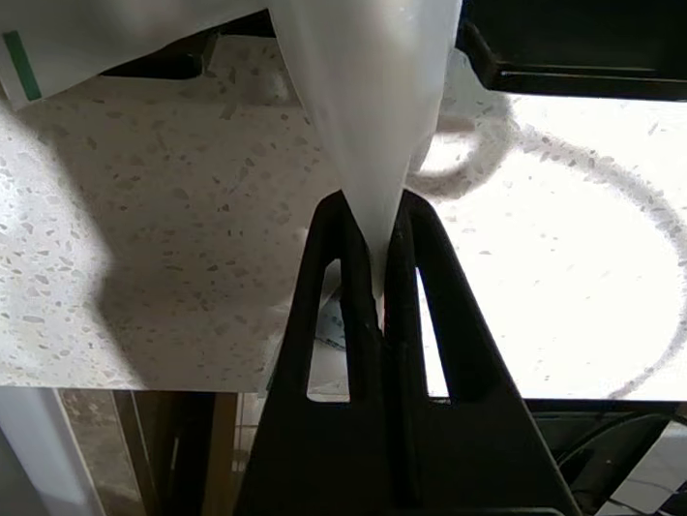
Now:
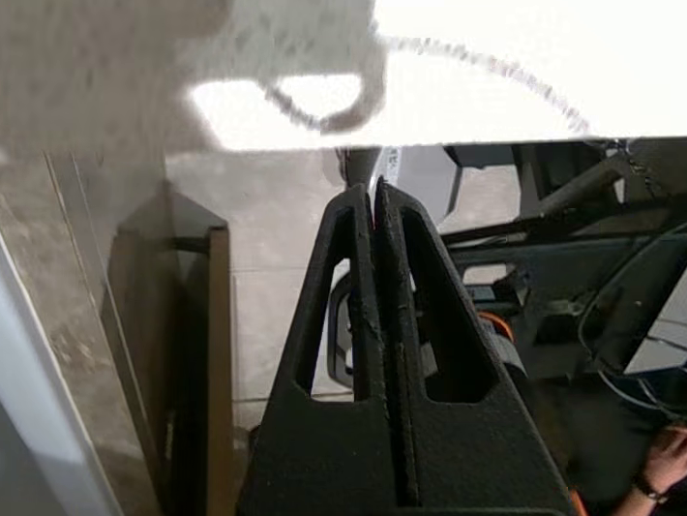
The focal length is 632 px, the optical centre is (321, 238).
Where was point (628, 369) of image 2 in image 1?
[598, 513]
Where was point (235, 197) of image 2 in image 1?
hidden
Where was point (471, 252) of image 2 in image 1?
hidden
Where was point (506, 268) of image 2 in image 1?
hidden
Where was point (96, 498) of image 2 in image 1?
out of view
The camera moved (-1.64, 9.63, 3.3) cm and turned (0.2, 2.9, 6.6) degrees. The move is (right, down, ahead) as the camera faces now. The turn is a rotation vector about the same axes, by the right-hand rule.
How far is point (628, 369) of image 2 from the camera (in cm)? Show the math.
In image 1: (598, 513)
Lens distortion: small
With the camera's turn undone = (598, 513) rotated by (-0.2, -2.9, -6.6) degrees = (590, 478)
Shift in y = 478 - 369 = 109 px
Pixels from centre = 478 - 238 = 240 px
Depth = (focal length · move down - pixels from centre · move ahead) / shift = (632 · 9.63 - 240 · 3.3) / 109 = (6086.16 - 792) / 109 = 5294.16 / 109 = 48.6 cm
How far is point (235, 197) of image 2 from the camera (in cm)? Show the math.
In image 1: hidden, so can't triangulate
Depth ≈ 100.3 cm
